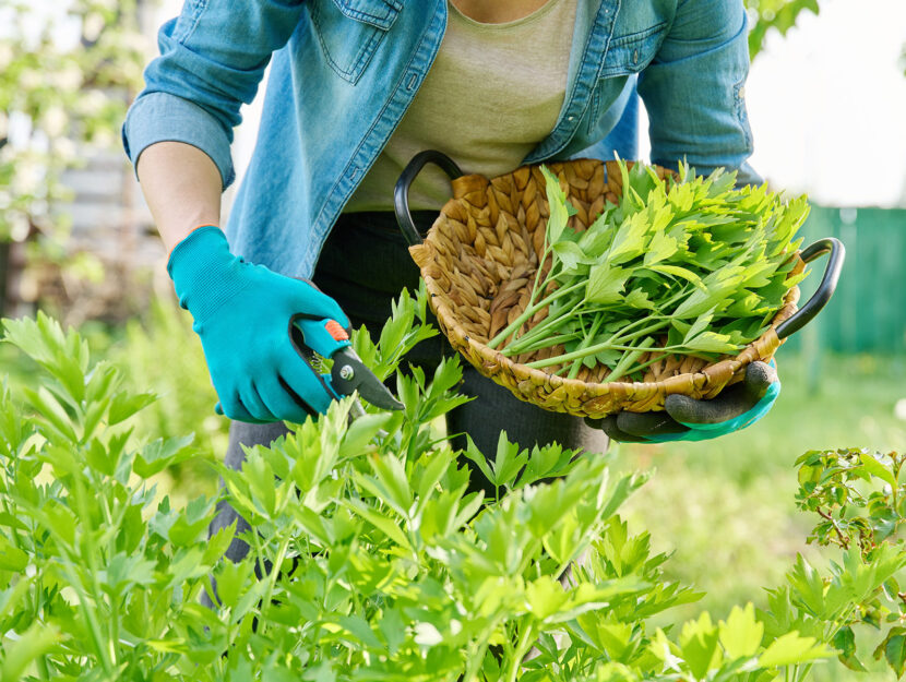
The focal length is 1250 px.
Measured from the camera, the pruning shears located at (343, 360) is 89.1 centimetres away.
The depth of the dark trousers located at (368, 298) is 123.2 centimetres.
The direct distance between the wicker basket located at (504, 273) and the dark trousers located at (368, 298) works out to 15.3 centimetres.
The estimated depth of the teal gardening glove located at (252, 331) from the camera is 96.2 centimetres.
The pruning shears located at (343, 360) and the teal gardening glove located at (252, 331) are 10.6 centimetres apart.
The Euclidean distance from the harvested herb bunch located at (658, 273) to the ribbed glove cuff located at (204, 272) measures 37.6 centimetres.
